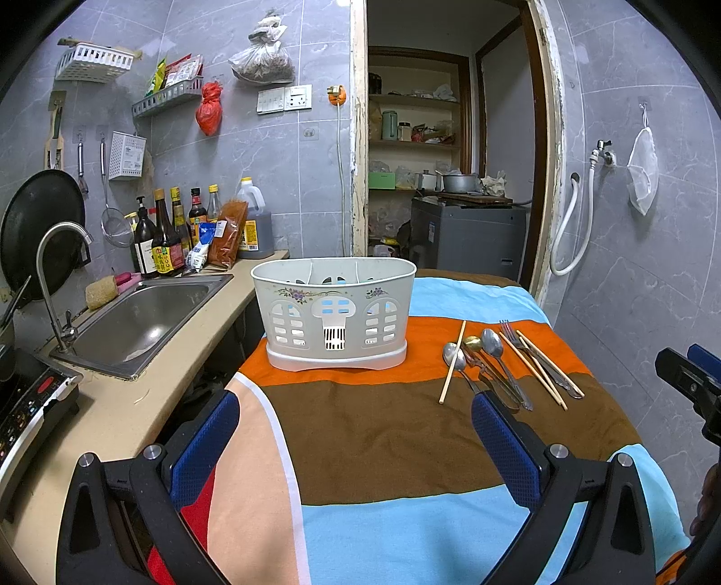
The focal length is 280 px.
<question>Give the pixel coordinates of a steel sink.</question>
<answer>(135, 315)</answer>
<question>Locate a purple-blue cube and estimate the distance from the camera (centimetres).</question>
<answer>I don't see any purple-blue cube in this image.</answer>
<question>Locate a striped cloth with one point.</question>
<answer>(383, 432)</answer>
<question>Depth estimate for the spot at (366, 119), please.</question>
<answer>70.6 centimeters</answer>
